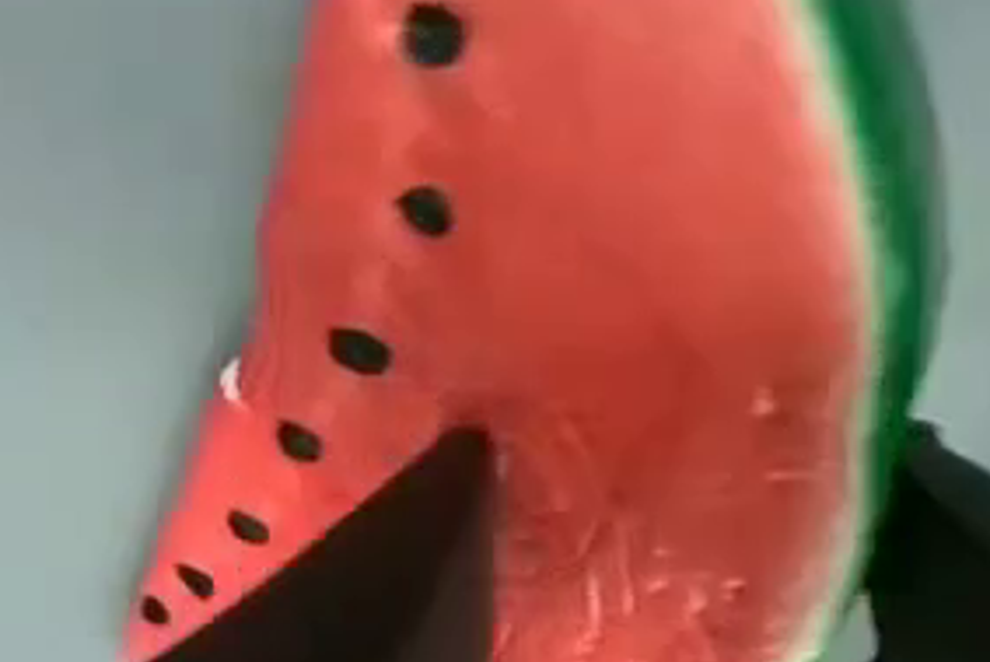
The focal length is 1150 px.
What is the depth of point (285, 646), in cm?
6.5
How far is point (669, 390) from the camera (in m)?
0.09
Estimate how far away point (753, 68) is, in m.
0.08
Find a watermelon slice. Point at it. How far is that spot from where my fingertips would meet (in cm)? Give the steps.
Where the fingertips would meet: at (706, 488), depth ≈ 10.9 cm
Watermelon slice: at (575, 271), depth ≈ 8.8 cm
Ahead = object depth - fingertip depth = 8.8 - 10.9 = -2.1 cm
Right of the fingertips ≈ -1.2 cm
Down from the fingertips ≈ -2.0 cm
Straight-line distance = √(ahead² + right² + down²) = √((-2.1)² + (-1.2)² + (-2.0)²) = 3.1 cm
